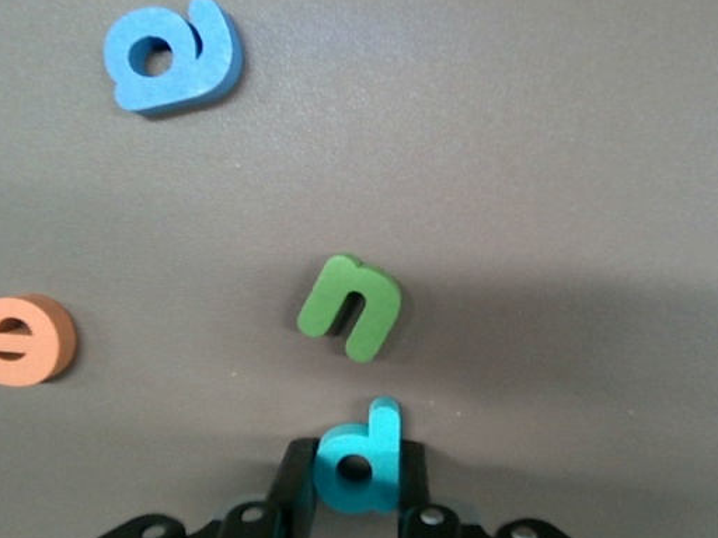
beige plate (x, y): not found
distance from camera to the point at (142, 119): 15.3 centimetres
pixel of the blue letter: (174, 56)
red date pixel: not in the image
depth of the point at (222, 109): 15.1 centimetres
